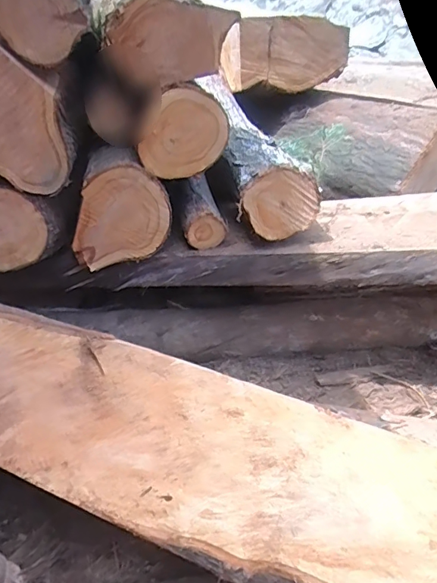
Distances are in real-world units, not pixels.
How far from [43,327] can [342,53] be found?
132.1cm

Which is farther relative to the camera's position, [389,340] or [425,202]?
[389,340]

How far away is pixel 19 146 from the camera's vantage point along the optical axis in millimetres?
1063

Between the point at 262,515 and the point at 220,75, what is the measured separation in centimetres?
166.1

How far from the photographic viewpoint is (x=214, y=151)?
1126 millimetres

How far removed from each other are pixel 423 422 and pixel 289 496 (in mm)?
544

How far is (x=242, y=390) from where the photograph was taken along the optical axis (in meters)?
0.775

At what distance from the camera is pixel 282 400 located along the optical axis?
2.470 feet

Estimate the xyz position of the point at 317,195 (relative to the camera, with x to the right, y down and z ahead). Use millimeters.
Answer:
(228, -223, 1100)

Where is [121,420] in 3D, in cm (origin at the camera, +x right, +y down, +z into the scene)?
(-16.5, 21.9, 79.0)

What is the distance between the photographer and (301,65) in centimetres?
160.9

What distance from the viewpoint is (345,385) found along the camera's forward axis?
133.6 cm

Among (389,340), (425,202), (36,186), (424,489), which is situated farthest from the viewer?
(389,340)

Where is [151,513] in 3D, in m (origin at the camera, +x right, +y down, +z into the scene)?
(-0.103, 0.340, 0.712)

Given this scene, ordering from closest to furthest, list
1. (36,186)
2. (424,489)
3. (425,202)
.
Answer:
(424,489) < (36,186) < (425,202)

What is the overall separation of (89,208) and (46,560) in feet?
2.555

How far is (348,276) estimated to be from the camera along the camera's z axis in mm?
1139

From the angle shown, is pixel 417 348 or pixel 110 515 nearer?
pixel 110 515

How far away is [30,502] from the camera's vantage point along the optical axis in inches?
43.67

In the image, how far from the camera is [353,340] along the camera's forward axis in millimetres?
1405

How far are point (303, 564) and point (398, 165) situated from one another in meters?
1.126

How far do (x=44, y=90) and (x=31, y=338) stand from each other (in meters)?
0.543

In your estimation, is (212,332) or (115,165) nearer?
(115,165)
